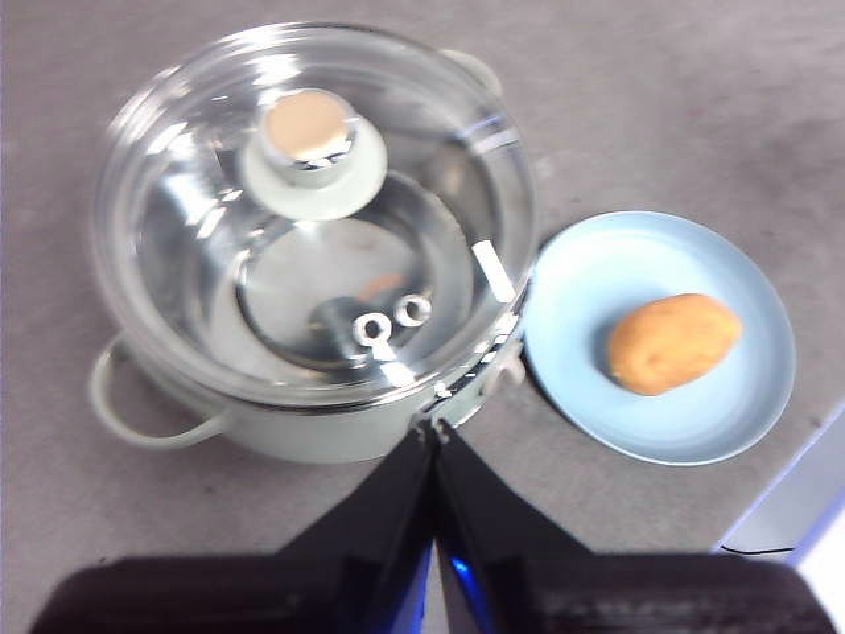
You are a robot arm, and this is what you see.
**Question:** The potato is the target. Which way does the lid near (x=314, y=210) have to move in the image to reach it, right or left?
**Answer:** right

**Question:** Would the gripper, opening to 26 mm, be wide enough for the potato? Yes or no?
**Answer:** No.

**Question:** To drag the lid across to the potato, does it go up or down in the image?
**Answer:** down

